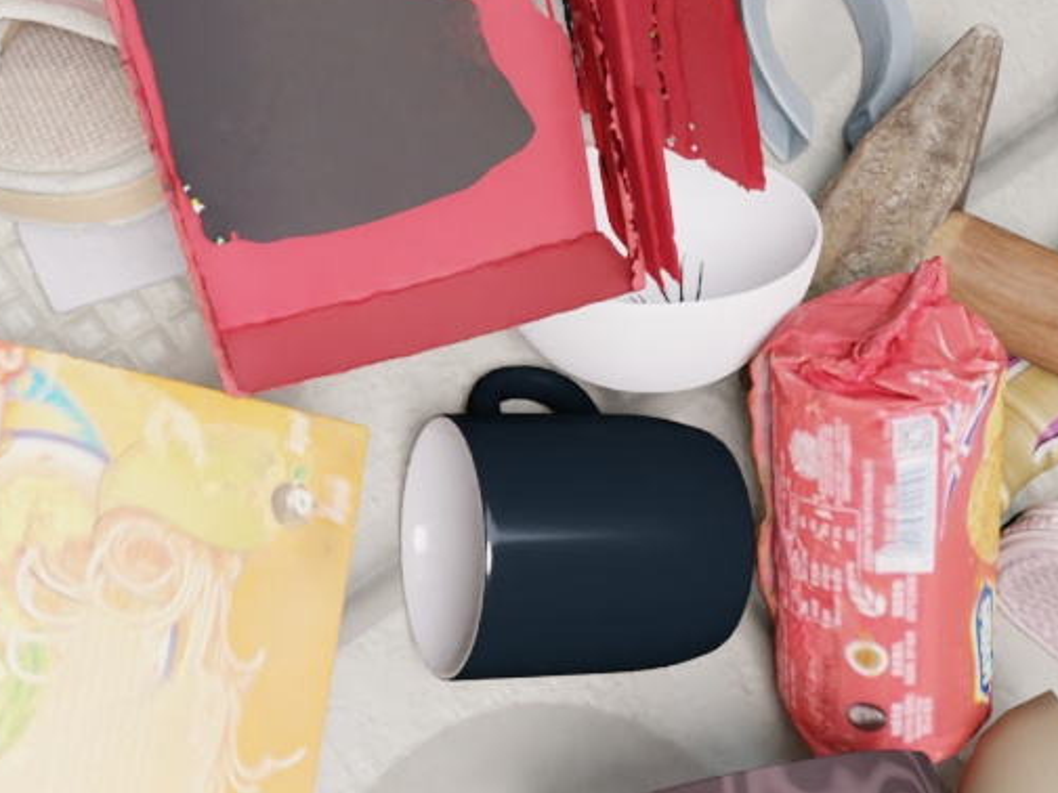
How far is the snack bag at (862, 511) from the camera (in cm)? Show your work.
Opposite edges: (935, 256), (935, 764)
Real size ≈ 16.9 cm
Size in the image = 764 - 256 = 508 px
Focal length ≈ 1930 px
Depth = focal length × real size / size in the image = 1930 × 16.9 / 508 = 64.2 cm
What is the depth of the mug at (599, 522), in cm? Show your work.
Opposite edges: (400, 522), (755, 522)
Real size ≈ 11.7 cm
Size in the image = 755 - 400 = 355 px
Depth = focal length × real size / size in the image = 1930 × 11.7 / 355 = 63.6 cm
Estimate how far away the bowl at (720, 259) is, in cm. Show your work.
Opposite edges: (780, 172), (594, 387)
Real size ≈ 9.7 cm
Size in the image = √((780 - 594)² + (387 - 172)²) = 284 px
Depth = focal length × real size / size in the image = 1930 × 9.7 / 284 = 65.9 cm
